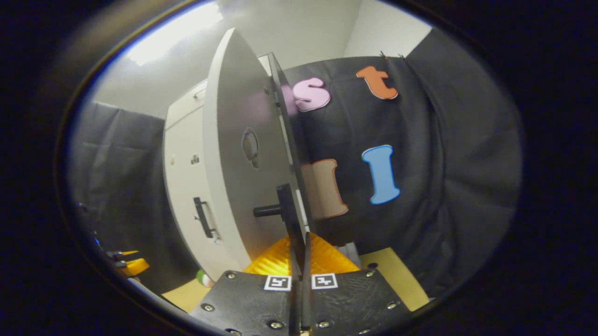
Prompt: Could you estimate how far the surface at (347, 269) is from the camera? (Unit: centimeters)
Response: 7.4 cm

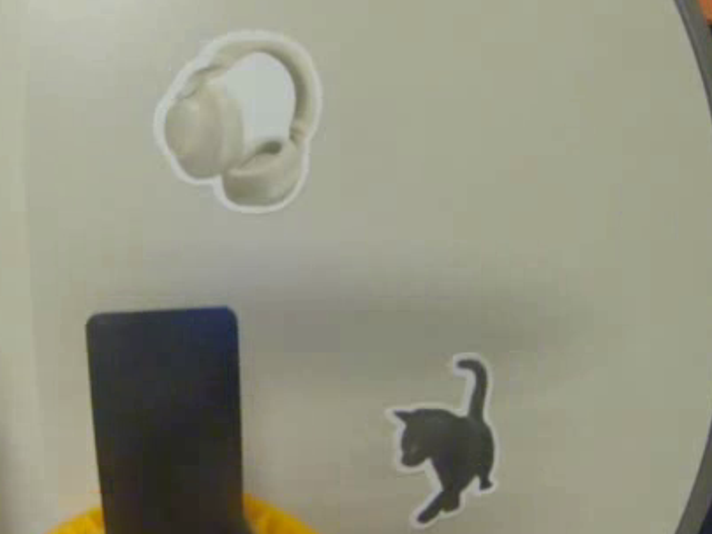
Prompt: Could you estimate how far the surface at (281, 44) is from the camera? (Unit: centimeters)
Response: 15.4 cm

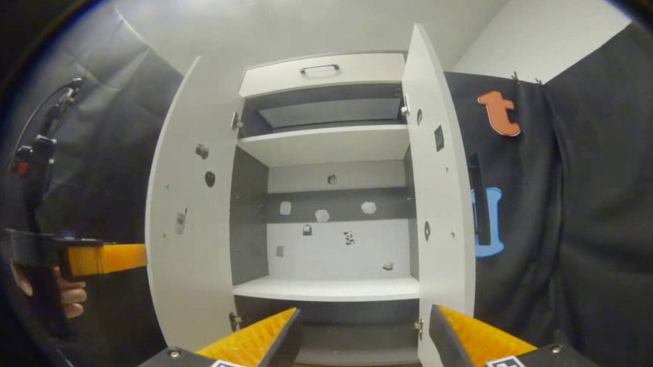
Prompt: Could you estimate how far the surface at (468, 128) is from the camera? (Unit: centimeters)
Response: 86.2 cm

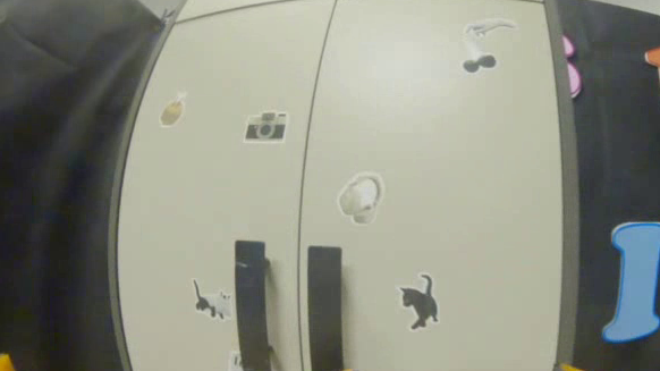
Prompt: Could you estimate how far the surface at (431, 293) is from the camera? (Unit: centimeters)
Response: 30.4 cm

